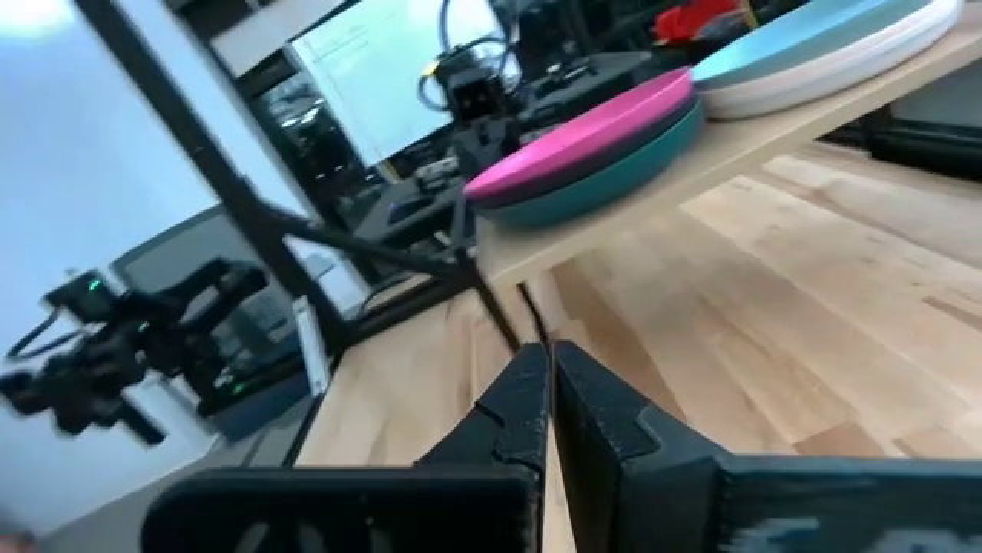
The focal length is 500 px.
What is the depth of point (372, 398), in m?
0.609
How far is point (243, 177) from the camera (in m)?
0.695
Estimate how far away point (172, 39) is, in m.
3.150
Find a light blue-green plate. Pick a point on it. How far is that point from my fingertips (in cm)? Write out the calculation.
Where the fingertips would meet: pixel (544, 363), depth ≈ 10.9 cm
Light blue-green plate: pixel (591, 192), depth ≈ 33.0 cm
Ahead = object depth − fingertip depth = 33.0 − 10.9 = 22.1 cm
Right of the fingertips ≈ 5.2 cm
Down from the fingertips ≈ -7.5 cm
Total distance = √(ahead² + right² + down²) = √(22.1² + 5.2² + (-7.5)²) = 23.9 cm
